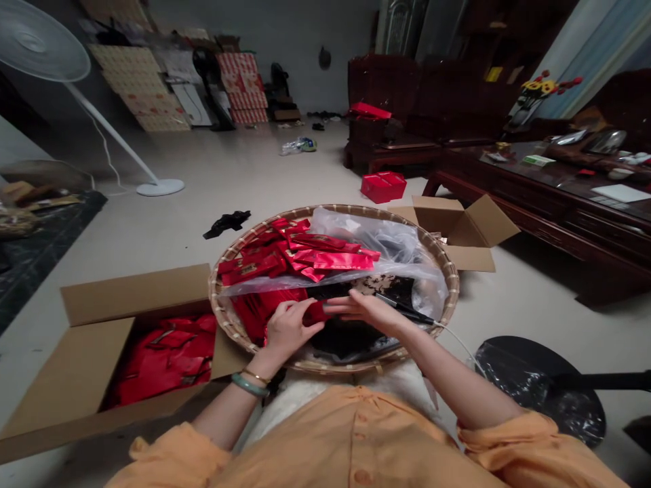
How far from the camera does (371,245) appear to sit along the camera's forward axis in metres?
0.592

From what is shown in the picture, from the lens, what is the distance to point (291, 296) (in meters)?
0.553

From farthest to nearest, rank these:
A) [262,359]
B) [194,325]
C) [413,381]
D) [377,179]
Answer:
[377,179]
[194,325]
[413,381]
[262,359]

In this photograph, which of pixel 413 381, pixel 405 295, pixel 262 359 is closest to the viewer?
pixel 262 359

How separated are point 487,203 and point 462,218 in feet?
0.561

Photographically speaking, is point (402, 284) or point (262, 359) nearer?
point (262, 359)

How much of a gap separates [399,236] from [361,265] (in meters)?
0.213

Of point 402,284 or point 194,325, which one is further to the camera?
point 194,325

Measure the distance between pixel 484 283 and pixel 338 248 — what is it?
3.433 feet

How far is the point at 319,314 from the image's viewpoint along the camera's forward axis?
422 millimetres

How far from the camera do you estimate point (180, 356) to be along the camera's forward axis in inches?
27.18

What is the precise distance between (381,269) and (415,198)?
35.44 inches

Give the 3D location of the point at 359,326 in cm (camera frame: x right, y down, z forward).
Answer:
(7.9, 25.2, 48.5)

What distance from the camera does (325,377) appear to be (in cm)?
47.2

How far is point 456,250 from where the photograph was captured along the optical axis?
884mm

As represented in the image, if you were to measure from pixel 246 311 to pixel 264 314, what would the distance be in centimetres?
6.0

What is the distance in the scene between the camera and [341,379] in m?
0.487

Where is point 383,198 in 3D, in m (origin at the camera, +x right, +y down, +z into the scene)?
(0.475, -0.494, 1.686)

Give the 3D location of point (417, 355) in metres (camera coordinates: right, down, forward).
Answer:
(0.142, 0.227, 0.311)

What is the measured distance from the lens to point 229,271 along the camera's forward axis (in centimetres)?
62.9

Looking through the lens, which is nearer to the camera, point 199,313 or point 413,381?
point 413,381

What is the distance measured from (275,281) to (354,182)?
1.770m

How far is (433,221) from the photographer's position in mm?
1414
